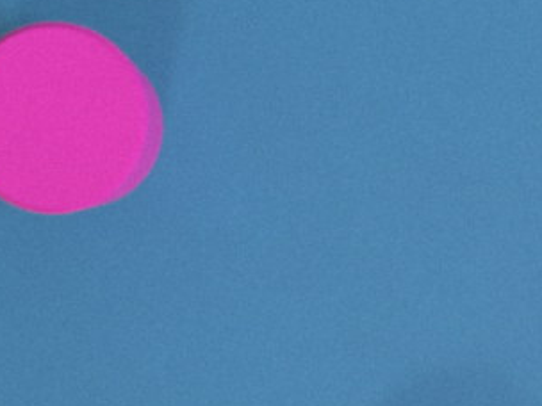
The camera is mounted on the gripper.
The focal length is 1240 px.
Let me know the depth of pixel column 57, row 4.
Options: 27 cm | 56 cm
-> 27 cm
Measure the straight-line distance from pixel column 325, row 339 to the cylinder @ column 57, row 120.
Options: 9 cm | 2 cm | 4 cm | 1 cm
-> 9 cm
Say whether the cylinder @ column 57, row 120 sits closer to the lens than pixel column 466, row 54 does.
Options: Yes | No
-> Yes
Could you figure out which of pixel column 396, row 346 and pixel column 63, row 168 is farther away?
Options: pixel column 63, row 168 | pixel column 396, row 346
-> pixel column 396, row 346
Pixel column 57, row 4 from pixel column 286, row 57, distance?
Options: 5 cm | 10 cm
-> 5 cm
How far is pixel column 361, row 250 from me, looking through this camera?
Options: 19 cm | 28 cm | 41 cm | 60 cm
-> 28 cm
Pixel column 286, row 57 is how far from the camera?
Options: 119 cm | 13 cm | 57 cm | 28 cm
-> 28 cm
